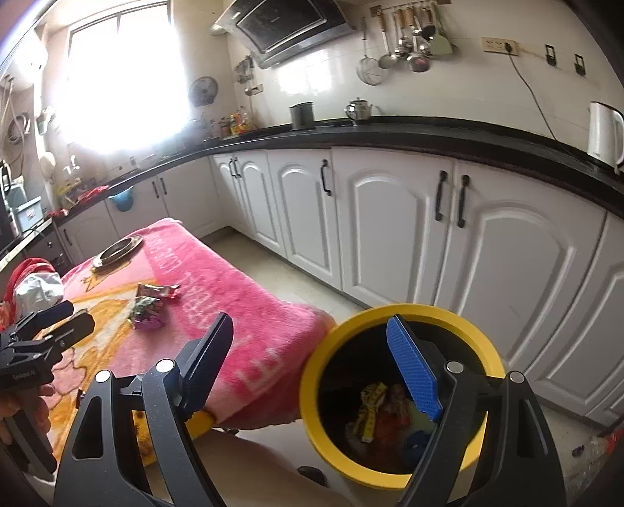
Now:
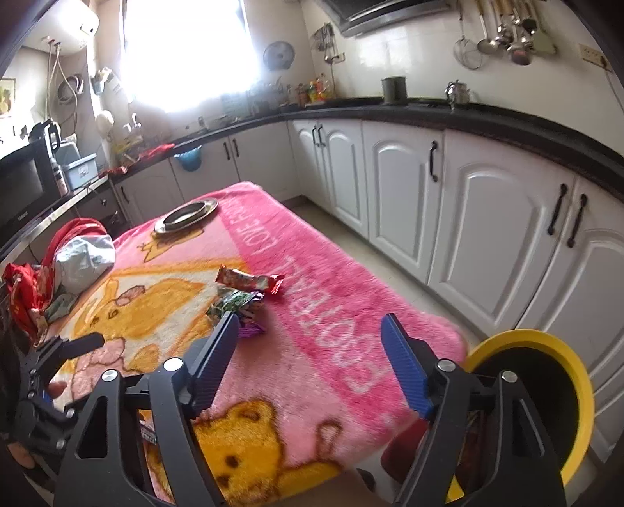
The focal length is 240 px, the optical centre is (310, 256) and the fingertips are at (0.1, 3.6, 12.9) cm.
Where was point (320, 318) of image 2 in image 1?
[202, 310]
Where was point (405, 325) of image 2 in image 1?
[261, 308]
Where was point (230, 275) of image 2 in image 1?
[144, 289]
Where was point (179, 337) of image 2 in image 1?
[111, 338]
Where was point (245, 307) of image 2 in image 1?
[150, 307]
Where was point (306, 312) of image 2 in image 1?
[194, 308]
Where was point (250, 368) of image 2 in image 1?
[154, 349]
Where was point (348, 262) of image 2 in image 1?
[228, 270]
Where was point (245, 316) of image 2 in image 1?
[152, 315]
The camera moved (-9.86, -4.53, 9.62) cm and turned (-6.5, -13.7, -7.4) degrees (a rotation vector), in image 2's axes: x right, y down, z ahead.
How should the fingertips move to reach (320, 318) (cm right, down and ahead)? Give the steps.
Same point in image 1: (202, 310)
Lens distortion: too large to triangulate
Depth ≈ 27.3 cm
Right of the camera ≈ 1.2 cm
Down from the camera ≈ 7.2 cm
Offset = (right, down, depth) - fingertips = (1.2, 7.2, 27.3) - (0.1, 3.6, 12.9) = (1.1, 3.6, 14.4) cm
Between the fingers? no
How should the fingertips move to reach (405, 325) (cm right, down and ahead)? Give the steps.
Same point in image 1: (261, 308)
Lens distortion: too large to triangulate
Depth ≈ 24.1 cm
Right of the camera ≈ 10.4 cm
Down from the camera ≈ 7.6 cm
Offset = (right, down, depth) - fingertips = (10.4, 7.6, 24.1) - (0.1, 3.6, 12.9) = (10.3, 4.0, 11.2) cm
Between the fingers? no
